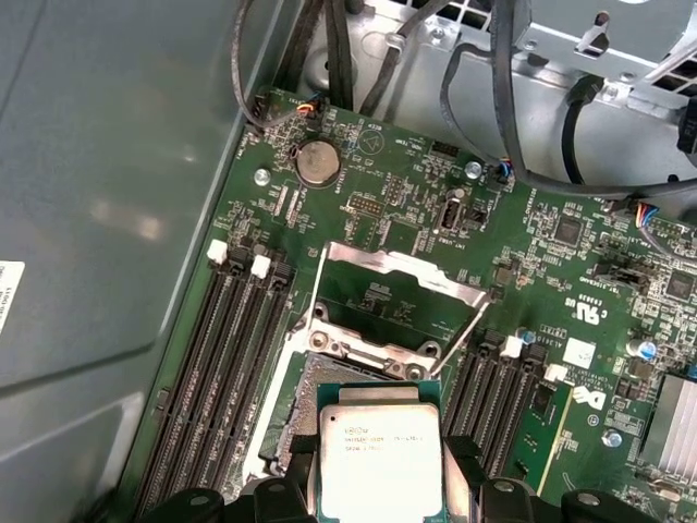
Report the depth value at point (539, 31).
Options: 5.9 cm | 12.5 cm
12.5 cm

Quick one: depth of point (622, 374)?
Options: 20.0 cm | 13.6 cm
20.0 cm

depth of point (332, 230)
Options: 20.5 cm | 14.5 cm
20.5 cm

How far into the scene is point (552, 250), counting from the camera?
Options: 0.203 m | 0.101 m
0.203 m

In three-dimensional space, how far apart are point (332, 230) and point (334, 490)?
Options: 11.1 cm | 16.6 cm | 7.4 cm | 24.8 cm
11.1 cm

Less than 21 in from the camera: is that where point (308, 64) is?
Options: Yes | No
Yes

